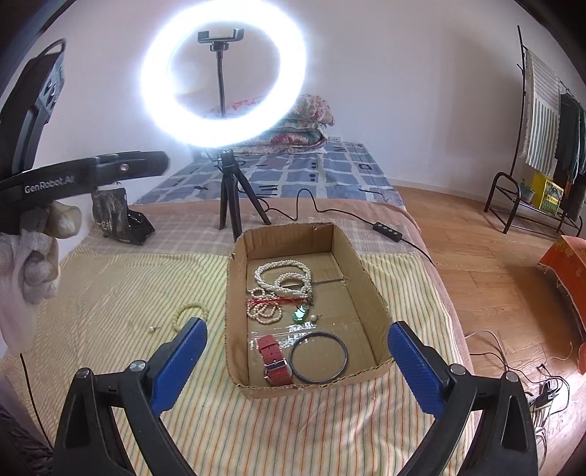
What distance separates the spot at (452,178) from the camera?
Answer:
About 145.2 cm.
From the spot at (466,315), how far is the spot at (452,178)?
Answer:
About 135.7 cm.
Along the viewing direction, how far away is the spot at (314,62)?
Answer:
About 110.8 cm.
Given the spot at (223,129) and the spot at (414,232), return the one closer to the camera.
Answer:
The spot at (223,129).
Estimate depth: the spot at (466,315).
Answer:
About 64.6 cm.
In this picture, how far from the camera is the spot at (192,283)?
Answer:
About 36.3 cm.
Checking: how far is the spot at (114,165) from my camera right now?
Answer:
About 9.9 cm.
Could you work out the distance between the spot at (414,232) and the spot at (314,62)?
Answer:
About 140.3 cm.
